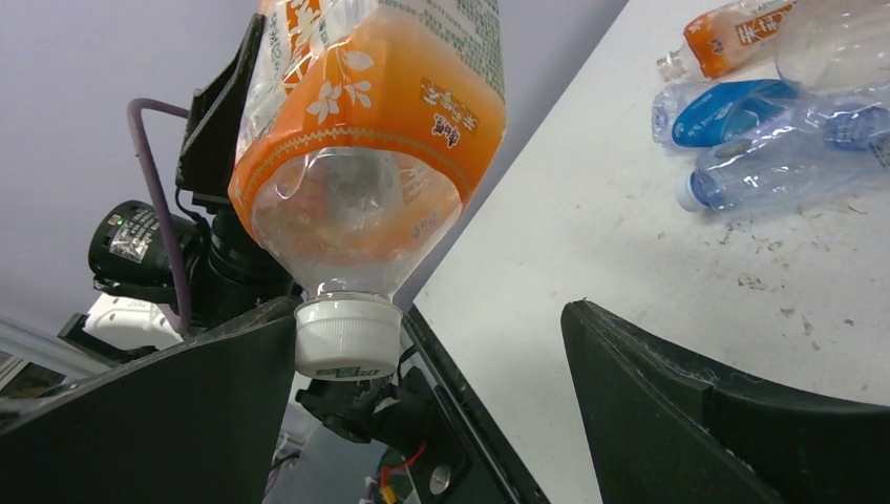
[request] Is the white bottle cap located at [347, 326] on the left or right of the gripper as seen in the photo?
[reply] left
